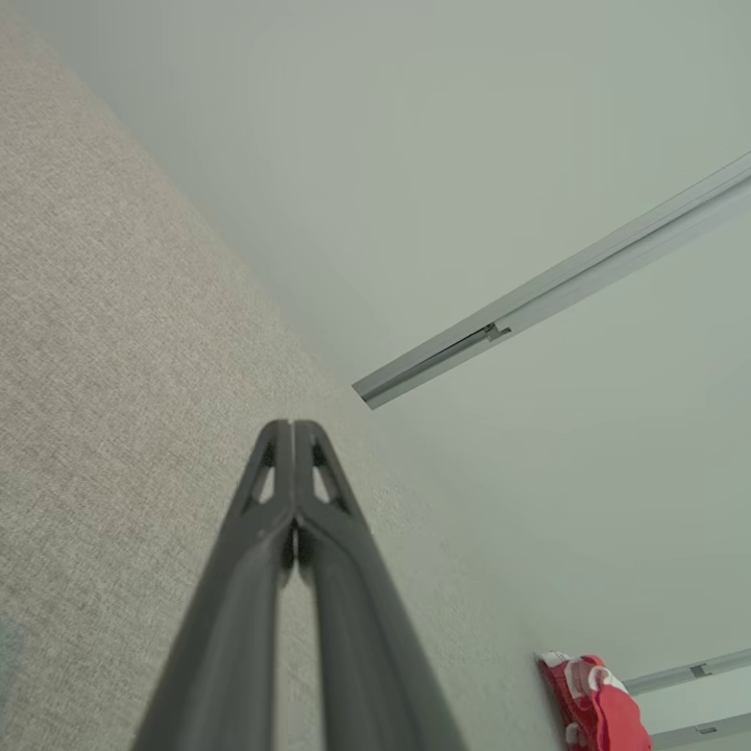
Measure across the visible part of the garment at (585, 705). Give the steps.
Real size: about 6.6 cm
Endpoints: (561, 714), (627, 691)
Apparent size = sqrt((627 - 561)^2 + (714 - 691)^2) = 70 px
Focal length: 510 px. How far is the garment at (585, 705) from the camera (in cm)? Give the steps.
Depth = focal length * real size / apparent size = 510 * 6.6 / 70 = 48.1 cm
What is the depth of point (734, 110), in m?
0.59
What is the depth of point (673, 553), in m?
0.99
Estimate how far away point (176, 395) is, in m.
0.26
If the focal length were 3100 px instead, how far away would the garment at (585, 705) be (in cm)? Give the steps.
Depth = focal length * real size / apparent size = 3100 * 6.6 / 70 = 292.3 cm
